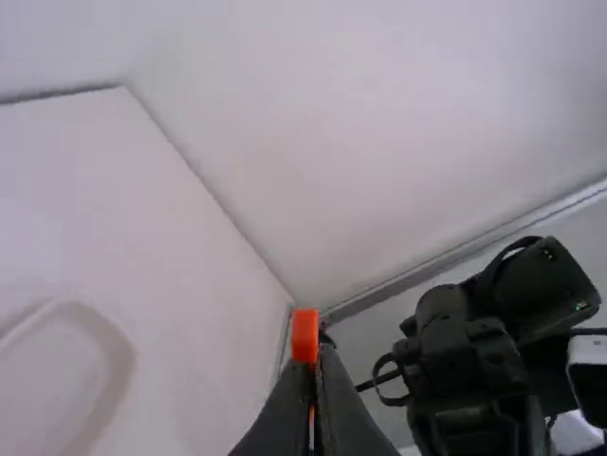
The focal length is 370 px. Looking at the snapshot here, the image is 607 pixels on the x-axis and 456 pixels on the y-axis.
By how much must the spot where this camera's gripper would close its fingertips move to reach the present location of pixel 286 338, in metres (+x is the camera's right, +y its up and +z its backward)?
(-0.061, -0.224, -0.799)

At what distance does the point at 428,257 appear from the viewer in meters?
0.986

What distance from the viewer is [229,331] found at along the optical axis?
74.5cm

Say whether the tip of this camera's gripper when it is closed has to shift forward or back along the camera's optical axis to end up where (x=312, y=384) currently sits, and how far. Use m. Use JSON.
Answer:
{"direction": "back", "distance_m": 0.019}

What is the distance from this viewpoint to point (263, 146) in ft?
2.957

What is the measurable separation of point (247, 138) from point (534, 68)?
0.656m

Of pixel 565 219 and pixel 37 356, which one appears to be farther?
pixel 565 219

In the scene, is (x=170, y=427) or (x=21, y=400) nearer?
(x=21, y=400)

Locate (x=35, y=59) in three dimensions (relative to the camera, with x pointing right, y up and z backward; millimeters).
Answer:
(-400, 249, -531)

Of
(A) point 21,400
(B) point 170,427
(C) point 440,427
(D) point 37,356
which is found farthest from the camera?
(B) point 170,427

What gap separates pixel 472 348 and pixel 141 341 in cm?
49.8

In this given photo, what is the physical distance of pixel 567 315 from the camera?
233 millimetres

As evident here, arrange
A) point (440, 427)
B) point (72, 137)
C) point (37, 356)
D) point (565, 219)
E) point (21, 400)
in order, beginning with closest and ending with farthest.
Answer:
1. point (440, 427)
2. point (21, 400)
3. point (37, 356)
4. point (72, 137)
5. point (565, 219)

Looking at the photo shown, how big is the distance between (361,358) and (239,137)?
0.694m

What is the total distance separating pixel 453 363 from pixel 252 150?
0.788 m

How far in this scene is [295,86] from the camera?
32.96 inches

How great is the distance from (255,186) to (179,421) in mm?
569

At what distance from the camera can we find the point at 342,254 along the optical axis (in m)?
1.003

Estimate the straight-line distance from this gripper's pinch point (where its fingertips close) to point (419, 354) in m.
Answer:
0.136

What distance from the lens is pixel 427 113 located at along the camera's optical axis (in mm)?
838

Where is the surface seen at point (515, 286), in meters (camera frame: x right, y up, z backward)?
(0.142, -0.038, -0.257)

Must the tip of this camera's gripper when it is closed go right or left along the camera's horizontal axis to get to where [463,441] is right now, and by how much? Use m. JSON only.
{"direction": "right", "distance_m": 0.077}

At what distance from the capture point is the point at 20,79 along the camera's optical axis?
54.7 centimetres

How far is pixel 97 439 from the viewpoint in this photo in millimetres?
424

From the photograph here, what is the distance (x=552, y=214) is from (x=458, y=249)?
222mm

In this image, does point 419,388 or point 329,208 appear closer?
point 419,388

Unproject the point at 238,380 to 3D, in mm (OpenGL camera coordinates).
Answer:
(-138, -280, -694)
